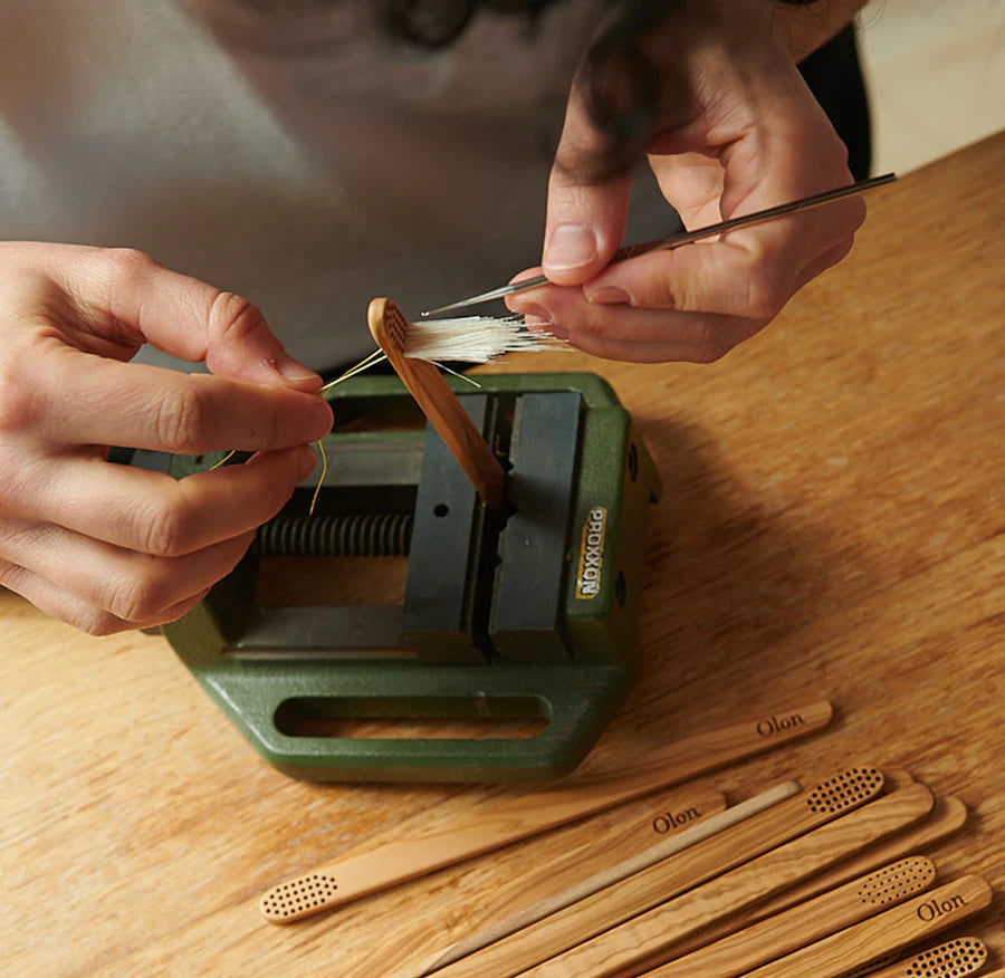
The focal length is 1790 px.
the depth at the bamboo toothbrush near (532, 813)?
55.2 centimeters
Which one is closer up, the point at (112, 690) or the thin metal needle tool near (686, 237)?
The thin metal needle tool near (686, 237)
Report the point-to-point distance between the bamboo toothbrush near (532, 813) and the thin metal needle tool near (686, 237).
19.0 centimeters
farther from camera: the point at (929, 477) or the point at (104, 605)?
The point at (929, 477)
